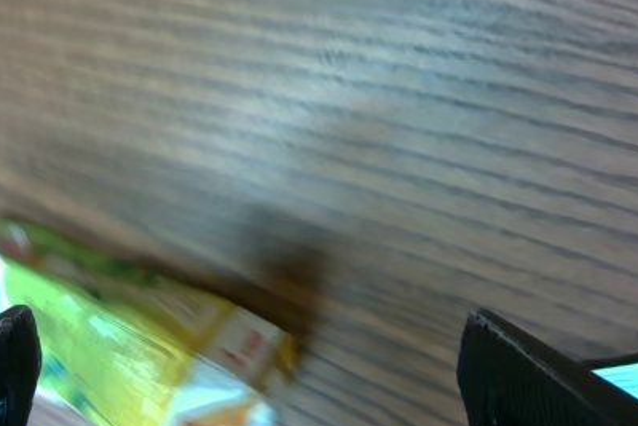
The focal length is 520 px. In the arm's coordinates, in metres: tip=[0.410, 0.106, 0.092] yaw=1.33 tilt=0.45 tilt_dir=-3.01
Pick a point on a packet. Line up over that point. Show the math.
Packet: at (166, 362)
Going straight down, the gripper lands at: (293, 237)
Offset right in the picture ~ -0.033 m
Offset up in the picture ~ -0.030 m
Picture right, in the arm's axes = (cos(yaw), sin(yaw)) = (cos(1.33), sin(1.33)) = (0.238, 0.971)
Picture up, in the arm's axes = (-sin(yaw), cos(yaw)) = (-0.971, 0.238)
Move = offset right * picture right + offset up * picture up = -0.033 * (0.238, 0.971) + (-0.030) * (-0.971, 0.238) = (0.021, -0.039) m
Goal = tip + move = (0.410, 0.106) + (0.021, -0.039) = (0.431, 0.067) m
Distance to move = sqrt(0.021**2 + (-0.039)**2) = 0.044 m
Lined up to begin with (within 0.02 m)? 0.044 >= 0.02, so no
